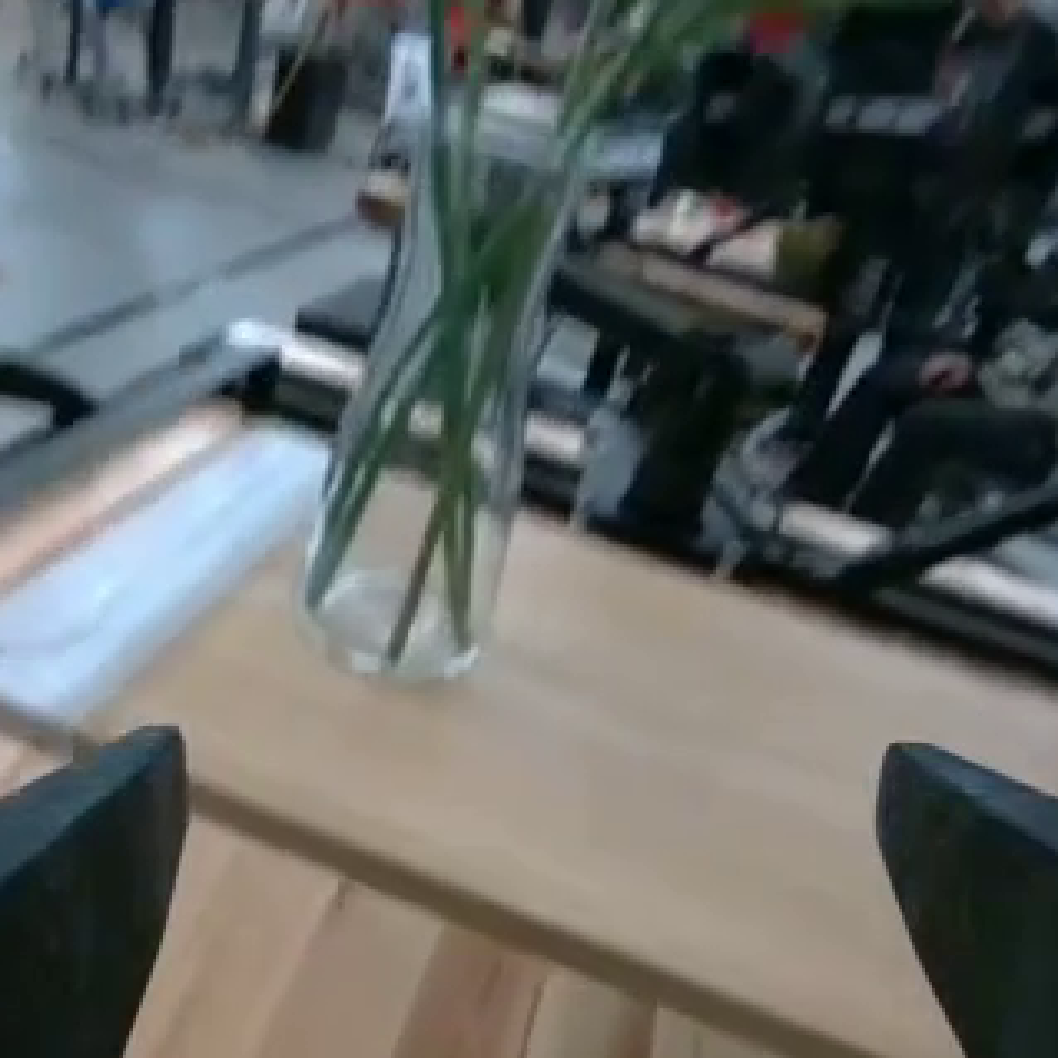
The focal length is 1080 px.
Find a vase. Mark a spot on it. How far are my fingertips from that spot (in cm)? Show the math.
Where the fingertips would meet: pixel (551, 793), depth ≈ 11.0 cm
Vase: pixel (419, 499), depth ≈ 28.9 cm
Forward = object depth - fingertip depth = 28.9 - 11.0 = 17.9 cm
Right of the fingertips ≈ -1.9 cm
Down from the fingertips ≈ -4.8 cm
Straight-line distance = sqrt(forward^2 + right^2 + down^2) = sqrt(17.9^2 + (-1.9)^2 + (-4.8)^2) = 18.6 cm
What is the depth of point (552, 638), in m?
0.340
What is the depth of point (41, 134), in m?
4.925
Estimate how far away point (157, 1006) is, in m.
0.362
